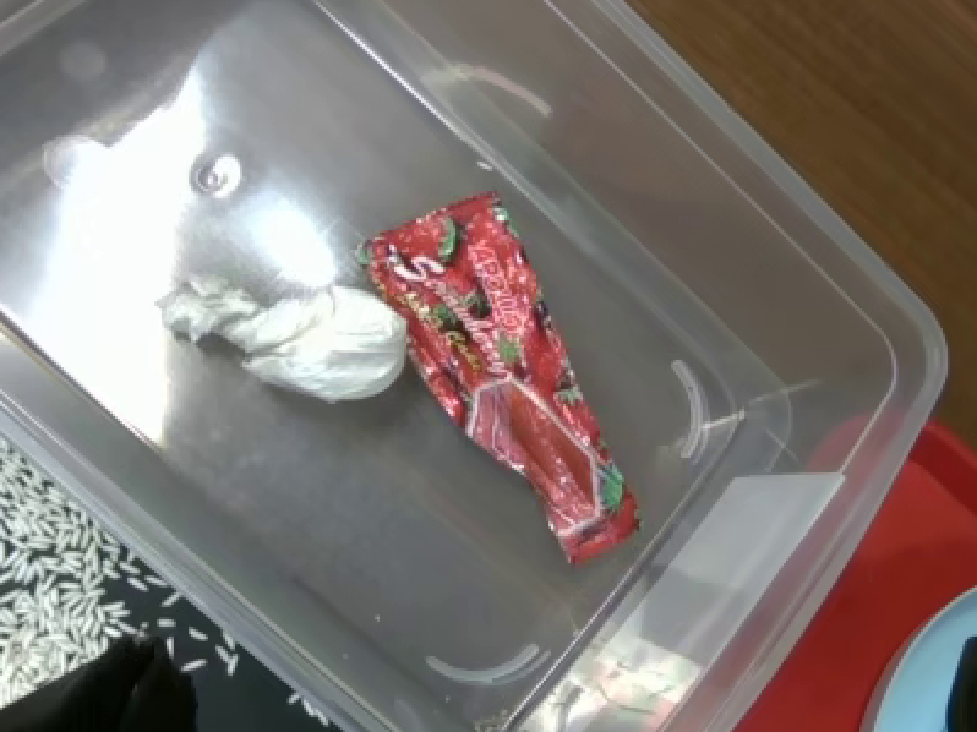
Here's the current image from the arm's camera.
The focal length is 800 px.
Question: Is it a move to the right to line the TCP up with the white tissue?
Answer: no

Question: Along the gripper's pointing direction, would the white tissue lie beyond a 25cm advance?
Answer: no

